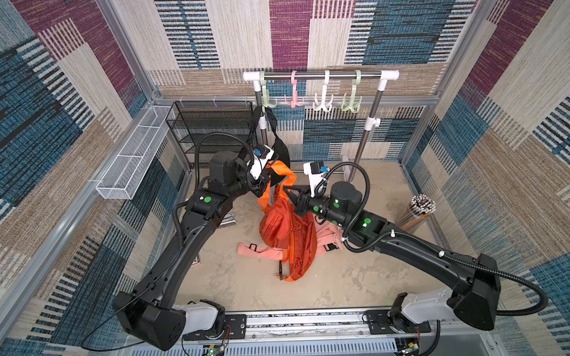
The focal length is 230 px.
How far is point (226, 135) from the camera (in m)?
0.503
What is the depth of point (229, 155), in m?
0.535
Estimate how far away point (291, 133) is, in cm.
112.4
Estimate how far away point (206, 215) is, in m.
0.478
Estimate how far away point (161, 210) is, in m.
1.015
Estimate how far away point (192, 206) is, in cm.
49.4
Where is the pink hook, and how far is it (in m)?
(294, 104), 0.760 m
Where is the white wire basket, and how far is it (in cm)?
(151, 124), 90.7 cm
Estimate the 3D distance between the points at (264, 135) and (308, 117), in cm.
29.1
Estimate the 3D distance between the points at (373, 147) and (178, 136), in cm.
100.4
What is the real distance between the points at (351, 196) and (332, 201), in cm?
4.5
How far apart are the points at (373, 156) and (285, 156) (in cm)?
58.0
